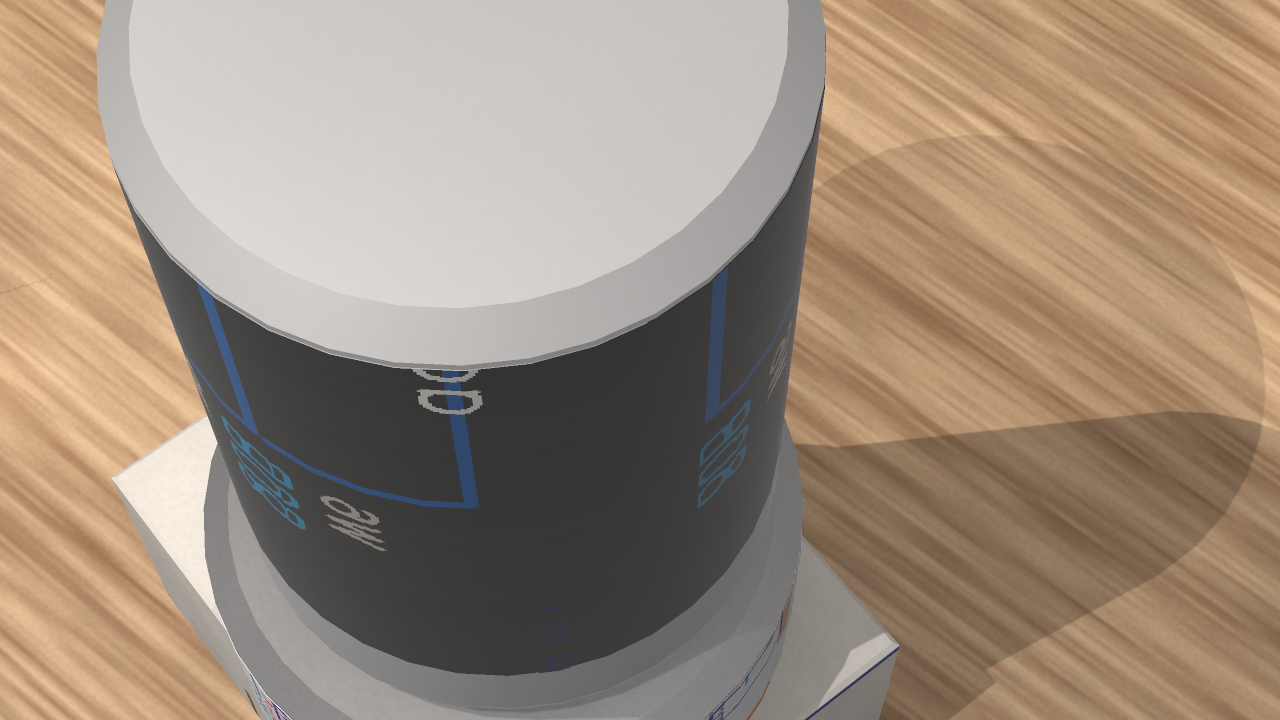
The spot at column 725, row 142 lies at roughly 23.3 cm from the camera.
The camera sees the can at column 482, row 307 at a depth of 22.5 cm.
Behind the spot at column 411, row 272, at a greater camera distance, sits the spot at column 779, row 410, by 6.7 cm.
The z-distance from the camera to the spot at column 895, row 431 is 43.8 cm.
